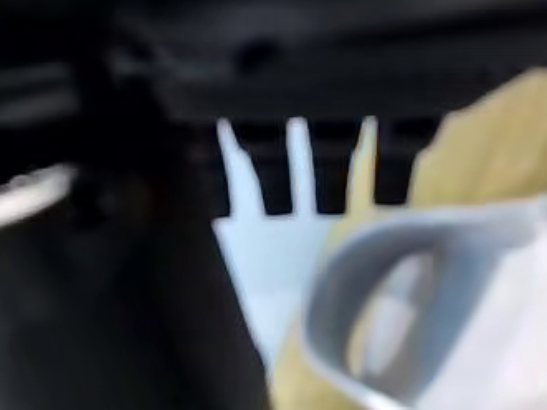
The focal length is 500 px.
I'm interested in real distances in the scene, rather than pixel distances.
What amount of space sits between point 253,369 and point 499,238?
0.330 feet

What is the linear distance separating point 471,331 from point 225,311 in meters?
0.113

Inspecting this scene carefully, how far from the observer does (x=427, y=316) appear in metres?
0.188

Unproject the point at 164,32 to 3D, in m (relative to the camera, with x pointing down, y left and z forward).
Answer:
(-0.018, 0.011, 0.052)

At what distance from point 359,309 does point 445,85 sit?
159 mm

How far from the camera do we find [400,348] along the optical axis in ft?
0.638

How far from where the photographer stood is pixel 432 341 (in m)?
0.180

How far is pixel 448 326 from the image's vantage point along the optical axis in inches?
6.74

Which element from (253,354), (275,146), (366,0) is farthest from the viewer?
(275,146)

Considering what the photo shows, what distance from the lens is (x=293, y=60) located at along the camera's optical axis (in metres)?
0.055

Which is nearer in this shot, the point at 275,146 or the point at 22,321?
the point at 22,321

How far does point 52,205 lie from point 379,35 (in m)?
0.037

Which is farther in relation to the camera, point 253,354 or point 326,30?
point 253,354

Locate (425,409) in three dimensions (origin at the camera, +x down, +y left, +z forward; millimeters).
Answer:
(66, -49, 155)

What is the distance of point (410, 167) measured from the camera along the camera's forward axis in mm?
120

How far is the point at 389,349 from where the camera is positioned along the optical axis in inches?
7.99

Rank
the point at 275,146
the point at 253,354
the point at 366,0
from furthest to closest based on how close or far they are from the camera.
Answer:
the point at 275,146, the point at 253,354, the point at 366,0

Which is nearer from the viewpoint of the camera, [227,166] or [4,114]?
[4,114]

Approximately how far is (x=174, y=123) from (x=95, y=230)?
0.019 meters

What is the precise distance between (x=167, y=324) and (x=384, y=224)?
0.136 metres

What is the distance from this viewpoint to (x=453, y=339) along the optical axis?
16.6 cm

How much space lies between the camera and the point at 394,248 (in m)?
0.192

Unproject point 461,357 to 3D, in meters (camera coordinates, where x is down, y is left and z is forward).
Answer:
(0.049, -0.061, 0.154)
